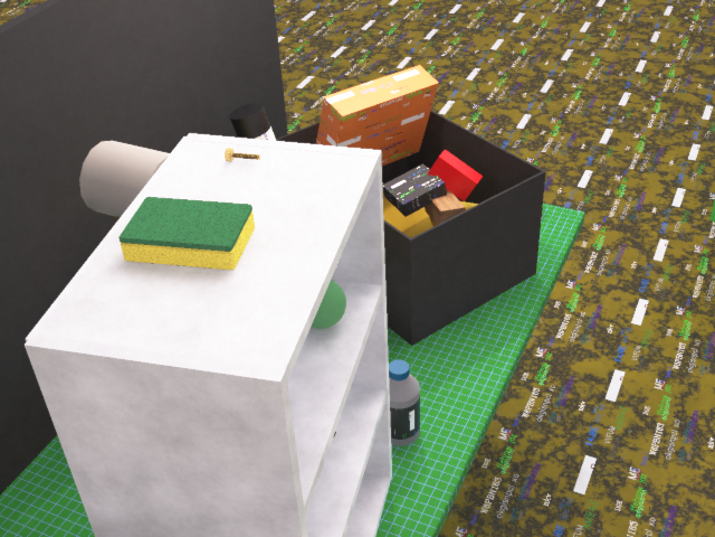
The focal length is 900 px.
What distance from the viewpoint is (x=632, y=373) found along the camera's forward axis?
2394mm

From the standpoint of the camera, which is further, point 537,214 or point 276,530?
point 537,214

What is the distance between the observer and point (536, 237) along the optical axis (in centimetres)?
160.5

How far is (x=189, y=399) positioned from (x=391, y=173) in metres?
1.195

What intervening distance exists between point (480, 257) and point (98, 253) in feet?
2.665

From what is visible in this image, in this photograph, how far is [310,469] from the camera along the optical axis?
33.83 inches

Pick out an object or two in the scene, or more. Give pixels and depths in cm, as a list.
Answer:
- box (413,190): 156.8 cm
- bottle (403,404): 129.7 cm
- block (455,175): 157.0 cm

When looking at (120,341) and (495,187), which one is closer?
(120,341)

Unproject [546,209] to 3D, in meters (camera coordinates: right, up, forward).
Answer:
(0.383, 0.119, 1.821)

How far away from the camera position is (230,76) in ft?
5.818

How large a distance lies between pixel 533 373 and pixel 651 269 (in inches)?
23.79

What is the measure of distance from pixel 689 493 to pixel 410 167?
1011 millimetres

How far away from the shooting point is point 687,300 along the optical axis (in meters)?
2.616

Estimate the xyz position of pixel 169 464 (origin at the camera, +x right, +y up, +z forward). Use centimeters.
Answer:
(-16.7, -17.4, 80.8)

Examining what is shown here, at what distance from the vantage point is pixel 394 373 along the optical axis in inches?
50.47

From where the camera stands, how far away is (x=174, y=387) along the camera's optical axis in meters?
0.740

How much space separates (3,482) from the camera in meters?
1.446
